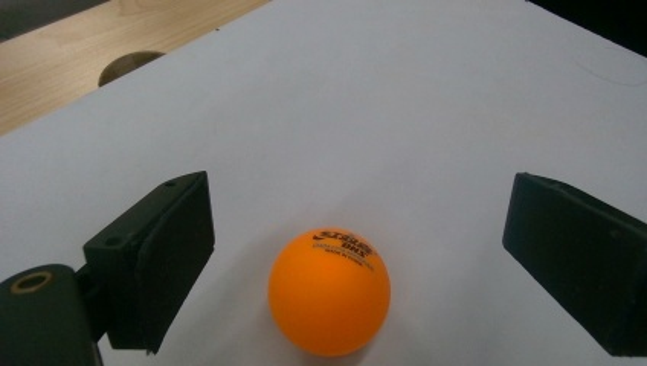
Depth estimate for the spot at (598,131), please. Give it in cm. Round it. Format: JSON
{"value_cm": 19}
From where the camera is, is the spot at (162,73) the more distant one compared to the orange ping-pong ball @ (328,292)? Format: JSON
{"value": true}
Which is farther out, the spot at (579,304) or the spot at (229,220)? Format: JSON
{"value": "spot at (229,220)"}
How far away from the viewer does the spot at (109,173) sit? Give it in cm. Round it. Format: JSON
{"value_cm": 15}
